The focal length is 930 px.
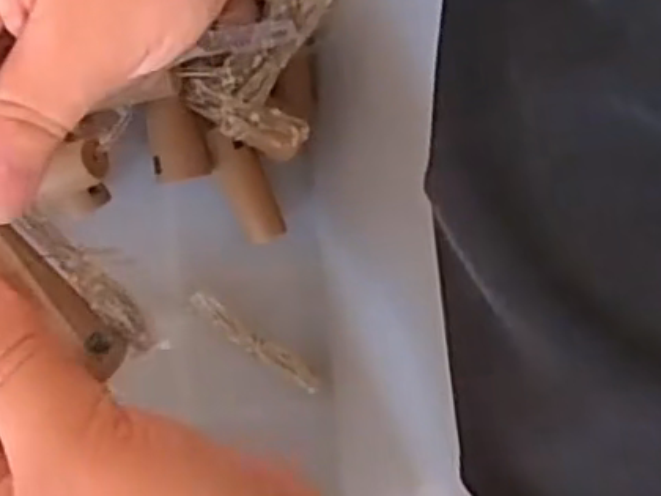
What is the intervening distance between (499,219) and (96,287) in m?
0.103

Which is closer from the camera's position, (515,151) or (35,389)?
(35,389)

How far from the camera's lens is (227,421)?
1.185 ft

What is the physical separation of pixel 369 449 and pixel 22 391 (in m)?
0.171

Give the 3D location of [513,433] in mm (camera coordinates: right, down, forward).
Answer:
(41, 43, 229)

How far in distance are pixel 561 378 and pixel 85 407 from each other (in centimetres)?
10.1

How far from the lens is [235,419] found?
362 mm

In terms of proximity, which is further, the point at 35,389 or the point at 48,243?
the point at 48,243

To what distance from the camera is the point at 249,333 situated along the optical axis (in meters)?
0.363

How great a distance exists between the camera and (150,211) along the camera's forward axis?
1.175 ft

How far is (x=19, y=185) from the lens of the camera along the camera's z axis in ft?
0.723

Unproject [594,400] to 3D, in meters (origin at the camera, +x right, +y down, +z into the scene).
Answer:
(0.051, 0.031, 0.202)

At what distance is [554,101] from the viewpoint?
0.745 ft

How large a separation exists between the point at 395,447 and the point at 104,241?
0.424ft

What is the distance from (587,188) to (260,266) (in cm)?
18.0

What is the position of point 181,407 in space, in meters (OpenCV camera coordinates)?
(-0.058, 0.062, 0.358)

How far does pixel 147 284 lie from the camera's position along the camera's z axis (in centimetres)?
35.5

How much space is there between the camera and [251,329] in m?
0.364

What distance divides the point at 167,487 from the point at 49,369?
0.037m

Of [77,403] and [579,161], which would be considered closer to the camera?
[77,403]

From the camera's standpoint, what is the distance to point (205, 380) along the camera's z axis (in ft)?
1.189
